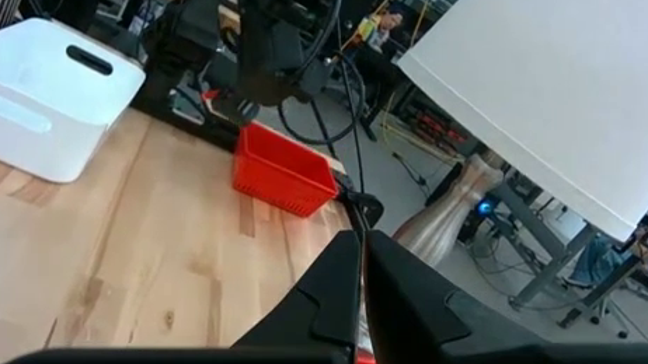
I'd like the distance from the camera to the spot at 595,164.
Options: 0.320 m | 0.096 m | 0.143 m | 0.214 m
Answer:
0.320 m
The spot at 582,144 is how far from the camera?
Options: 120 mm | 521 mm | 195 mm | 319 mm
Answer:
319 mm
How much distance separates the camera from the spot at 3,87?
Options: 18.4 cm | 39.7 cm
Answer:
39.7 cm
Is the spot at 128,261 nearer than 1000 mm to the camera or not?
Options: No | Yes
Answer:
Yes
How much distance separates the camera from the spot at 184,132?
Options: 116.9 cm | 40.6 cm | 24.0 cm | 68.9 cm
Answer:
68.9 cm
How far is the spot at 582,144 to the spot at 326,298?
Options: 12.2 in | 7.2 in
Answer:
12.2 in
